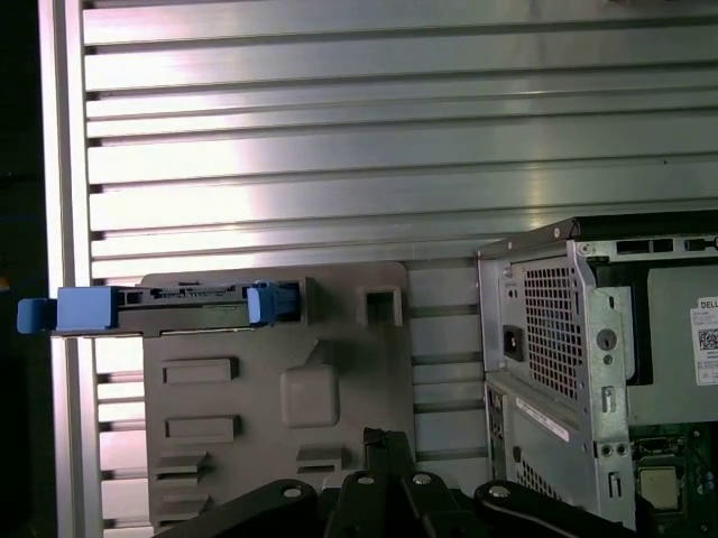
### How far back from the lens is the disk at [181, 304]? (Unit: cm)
21.4 cm

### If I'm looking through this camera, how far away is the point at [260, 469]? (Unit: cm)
35.8 cm

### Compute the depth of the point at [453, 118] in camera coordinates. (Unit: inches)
14.8 in

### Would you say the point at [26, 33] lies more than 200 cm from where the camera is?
No

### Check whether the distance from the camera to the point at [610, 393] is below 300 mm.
Yes

